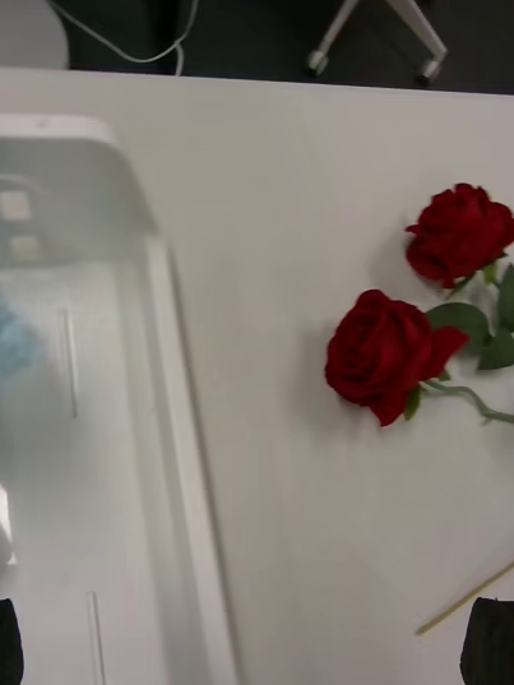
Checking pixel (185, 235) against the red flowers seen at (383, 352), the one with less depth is the red flowers seen at (383, 352).
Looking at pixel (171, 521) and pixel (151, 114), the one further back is pixel (151, 114).
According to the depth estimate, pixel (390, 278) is 16.8in from the camera.
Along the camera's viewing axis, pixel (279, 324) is 15.1in out.
